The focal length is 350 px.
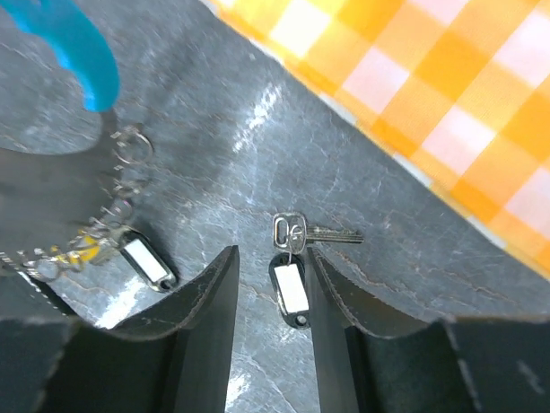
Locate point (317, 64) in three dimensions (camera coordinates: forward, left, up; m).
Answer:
(0.184, -0.022, 0.075)

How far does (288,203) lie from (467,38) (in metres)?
0.123

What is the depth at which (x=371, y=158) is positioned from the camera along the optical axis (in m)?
0.192

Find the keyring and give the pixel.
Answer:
(131, 150)

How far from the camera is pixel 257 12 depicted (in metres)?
0.188

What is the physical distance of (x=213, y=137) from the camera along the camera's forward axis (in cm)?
21.1

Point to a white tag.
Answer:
[290, 291]

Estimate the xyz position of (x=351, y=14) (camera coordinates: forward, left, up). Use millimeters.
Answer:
(178, -39, 98)

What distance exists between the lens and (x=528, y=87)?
16.4cm

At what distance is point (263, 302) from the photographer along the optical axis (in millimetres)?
218

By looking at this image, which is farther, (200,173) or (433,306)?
(200,173)

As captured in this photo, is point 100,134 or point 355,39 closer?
point 355,39

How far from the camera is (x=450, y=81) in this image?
17.1cm

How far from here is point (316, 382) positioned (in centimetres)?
21.7

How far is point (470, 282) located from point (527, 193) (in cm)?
5.4

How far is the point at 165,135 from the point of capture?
21.8cm

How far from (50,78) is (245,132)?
0.142 m

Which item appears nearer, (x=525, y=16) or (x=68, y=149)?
(x=525, y=16)

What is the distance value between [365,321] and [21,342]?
0.061 metres
